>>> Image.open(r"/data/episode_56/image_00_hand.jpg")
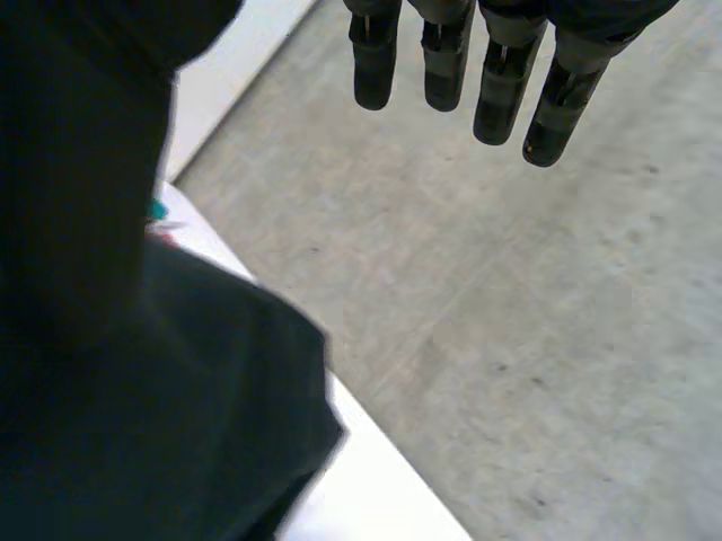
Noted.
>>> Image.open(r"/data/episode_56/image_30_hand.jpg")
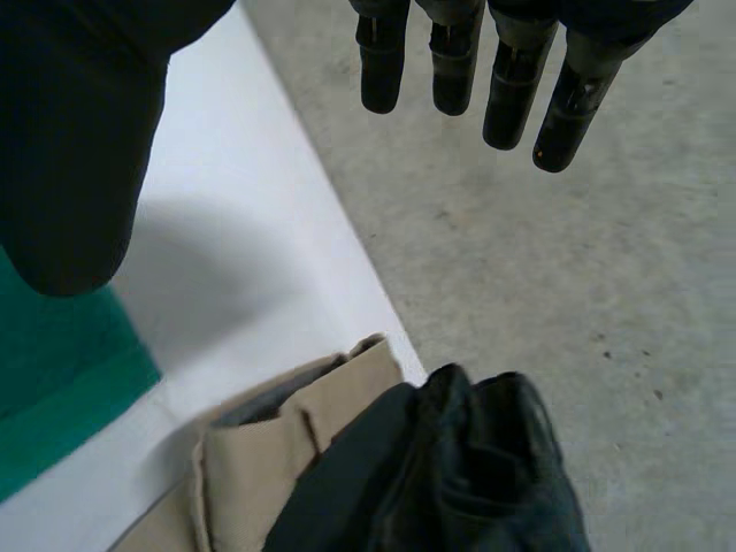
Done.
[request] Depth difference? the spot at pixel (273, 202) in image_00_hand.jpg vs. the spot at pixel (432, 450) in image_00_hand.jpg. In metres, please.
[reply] 0.227 metres behind.
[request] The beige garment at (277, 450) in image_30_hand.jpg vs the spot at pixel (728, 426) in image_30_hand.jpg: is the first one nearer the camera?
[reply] Yes
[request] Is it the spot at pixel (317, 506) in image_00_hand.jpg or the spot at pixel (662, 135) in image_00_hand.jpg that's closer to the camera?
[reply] The closer one is the spot at pixel (317, 506) in image_00_hand.jpg.
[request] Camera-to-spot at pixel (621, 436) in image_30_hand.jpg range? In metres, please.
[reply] Approximately 0.546 metres.
